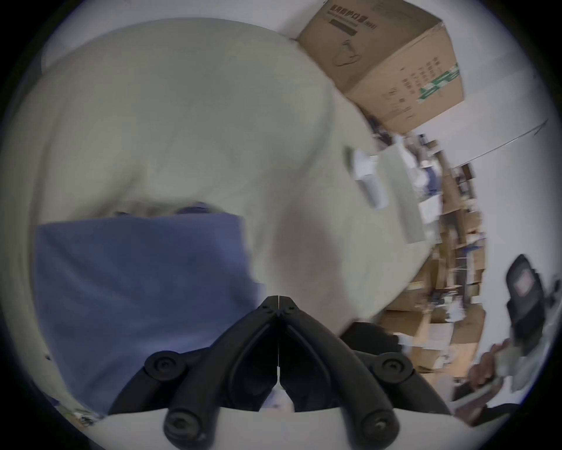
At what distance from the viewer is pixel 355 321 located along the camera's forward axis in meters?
0.219

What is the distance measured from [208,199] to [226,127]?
99 mm

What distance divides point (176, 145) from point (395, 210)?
46.3 centimetres

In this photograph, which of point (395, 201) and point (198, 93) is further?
point (395, 201)

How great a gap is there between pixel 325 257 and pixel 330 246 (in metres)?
0.018

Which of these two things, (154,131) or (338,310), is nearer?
(154,131)

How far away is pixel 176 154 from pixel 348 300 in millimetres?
285

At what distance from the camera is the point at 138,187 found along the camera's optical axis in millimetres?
111

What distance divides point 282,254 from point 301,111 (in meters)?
0.252

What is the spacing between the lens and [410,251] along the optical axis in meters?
0.369

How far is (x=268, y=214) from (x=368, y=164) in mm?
233

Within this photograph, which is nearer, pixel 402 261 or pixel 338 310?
pixel 338 310

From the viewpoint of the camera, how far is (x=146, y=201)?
114 mm

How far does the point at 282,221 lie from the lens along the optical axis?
183 millimetres

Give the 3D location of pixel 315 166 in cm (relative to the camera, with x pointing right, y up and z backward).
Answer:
(4.9, 8.6, -22.9)

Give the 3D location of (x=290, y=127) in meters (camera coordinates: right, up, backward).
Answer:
(0.014, 0.150, -0.225)

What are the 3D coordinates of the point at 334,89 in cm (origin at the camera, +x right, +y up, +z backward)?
(16.9, 43.4, -39.5)

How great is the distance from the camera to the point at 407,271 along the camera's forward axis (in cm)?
34.7

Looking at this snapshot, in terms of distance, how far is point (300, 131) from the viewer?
0.234 metres

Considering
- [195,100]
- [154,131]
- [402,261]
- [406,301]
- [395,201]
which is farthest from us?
[406,301]

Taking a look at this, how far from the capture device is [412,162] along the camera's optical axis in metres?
0.404

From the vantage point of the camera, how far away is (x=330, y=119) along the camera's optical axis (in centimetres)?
29.9

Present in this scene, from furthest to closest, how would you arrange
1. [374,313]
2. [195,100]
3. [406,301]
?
1. [406,301]
2. [374,313]
3. [195,100]
